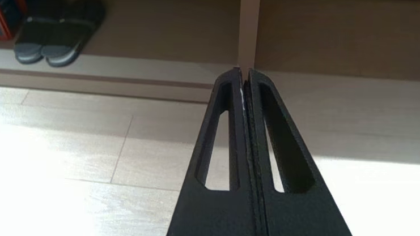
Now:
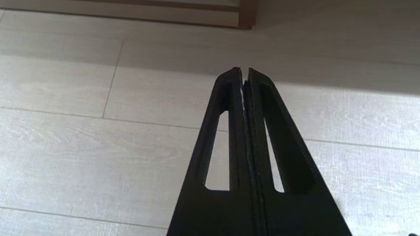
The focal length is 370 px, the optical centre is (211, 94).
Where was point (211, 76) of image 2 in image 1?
hidden
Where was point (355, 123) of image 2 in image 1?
[344, 188]
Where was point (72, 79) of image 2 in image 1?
[85, 148]
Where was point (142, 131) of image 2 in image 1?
[147, 195]
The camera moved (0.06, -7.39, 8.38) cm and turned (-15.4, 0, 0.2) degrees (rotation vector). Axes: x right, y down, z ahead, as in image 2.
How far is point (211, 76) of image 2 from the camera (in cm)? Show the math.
Match in image 1: hidden, so can't triangulate
Depth: about 77.9 cm
